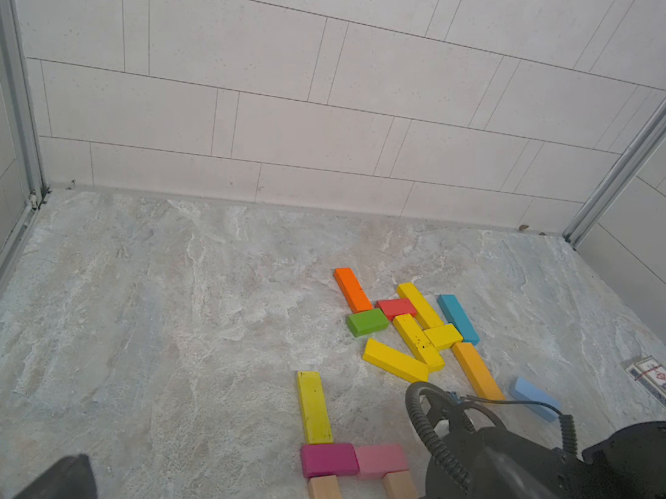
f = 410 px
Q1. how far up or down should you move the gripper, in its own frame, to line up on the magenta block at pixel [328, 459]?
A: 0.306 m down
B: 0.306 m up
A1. A

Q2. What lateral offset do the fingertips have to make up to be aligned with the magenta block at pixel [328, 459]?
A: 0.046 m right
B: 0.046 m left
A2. A

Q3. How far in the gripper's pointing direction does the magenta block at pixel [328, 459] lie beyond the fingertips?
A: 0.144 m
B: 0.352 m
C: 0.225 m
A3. C

